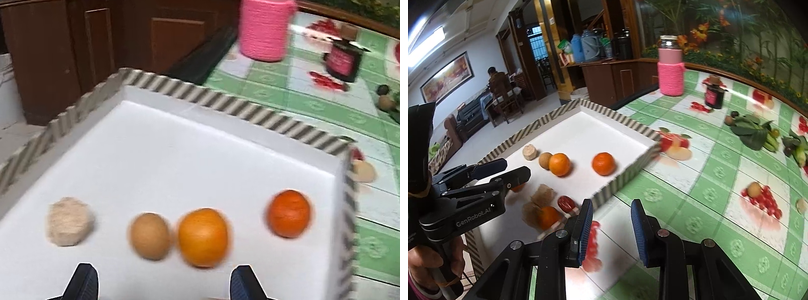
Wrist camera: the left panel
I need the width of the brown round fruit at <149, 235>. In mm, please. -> Around 26 mm, I'd say.
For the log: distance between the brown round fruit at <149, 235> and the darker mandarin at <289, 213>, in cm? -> Around 9.2 cm, point to point.
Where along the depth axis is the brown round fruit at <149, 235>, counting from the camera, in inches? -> 7.1 in, roughly.
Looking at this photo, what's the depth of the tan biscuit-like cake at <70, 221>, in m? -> Its depth is about 0.186 m.
